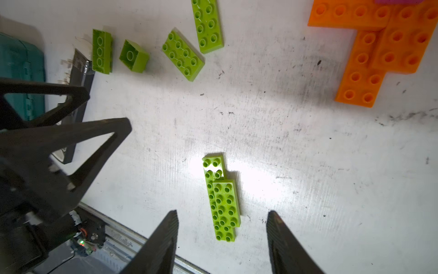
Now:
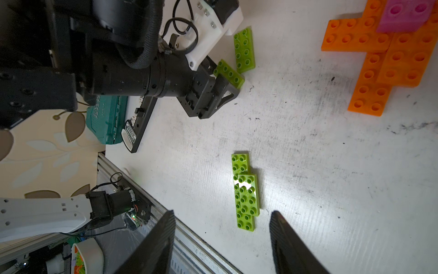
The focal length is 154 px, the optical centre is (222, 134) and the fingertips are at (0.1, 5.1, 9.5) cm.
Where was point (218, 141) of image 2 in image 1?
[183, 142]
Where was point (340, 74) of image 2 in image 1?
[327, 57]
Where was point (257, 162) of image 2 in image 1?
[234, 164]
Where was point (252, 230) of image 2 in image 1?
[233, 240]
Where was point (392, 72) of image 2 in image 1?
[390, 56]
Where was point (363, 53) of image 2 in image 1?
[354, 31]
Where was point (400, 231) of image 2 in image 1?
[381, 222]
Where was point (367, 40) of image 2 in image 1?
[365, 14]
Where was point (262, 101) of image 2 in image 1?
[236, 91]
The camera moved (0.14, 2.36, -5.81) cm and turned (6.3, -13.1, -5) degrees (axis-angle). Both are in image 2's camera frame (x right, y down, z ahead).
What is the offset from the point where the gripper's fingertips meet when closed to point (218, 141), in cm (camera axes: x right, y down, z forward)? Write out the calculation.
Match in image 1: (183, 142)
Lens distortion: small
Without the rotation = (183, 142) rotated by (-6.3, 13.1, 5) degrees = (218, 157)
Disparity in y = 157 - 141 = 16 px
Pixels from centre = 157 - 134 = 23 px
Depth = (focal length * move down - pixels from centre * move ahead) / disparity = (154 * 2.36 - 23 * (-5.81)) / 16 = (363.44 - (-133.63)) / 16 = 497.07 / 16 = 31.1 cm
Right of the camera = (x - centre x) * depth / focal length = (218 - 222) * 31.1 / 154 = -0.8 cm
Down from the camera = (y - centre y) * depth / focal length = (141 - 134) * 31.1 / 154 = 1.4 cm
Offset = (right, down, depth) - fingertips = (-0.8, 1.4, 31.1) - (0.1, 5.1, 9.5) = (-0.9, -3.7, 21.6) cm
Would the fingertips close on that exact spot? no
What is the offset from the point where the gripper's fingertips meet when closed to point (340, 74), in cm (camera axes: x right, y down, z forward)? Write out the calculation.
Match in image 1: (327, 57)
Lens distortion: small
Without the rotation = (327, 57) rotated by (-6.3, 13.1, 5) degrees = (389, 76)
Disparity in x = 389 - 340 = 49 px
Pixels from centre = 389 - 222 = 167 px
Depth = (focal length * move right - pixels from centre * move ahead) / disparity = (154 * 0.14 - 167 * (-5.81)) / 49 = (21.56 - (-970.27)) / 49 = 991.83 / 49 = 20.2 cm
Right of the camera ~ 15.5 cm
Down from the camera ~ -7.3 cm
Offset = (right, down, depth) - fingertips = (15.5, -7.3, 20.2) - (0.1, 5.1, 9.5) = (15.4, -12.4, 10.7) cm
Would the fingertips close on that exact spot? no
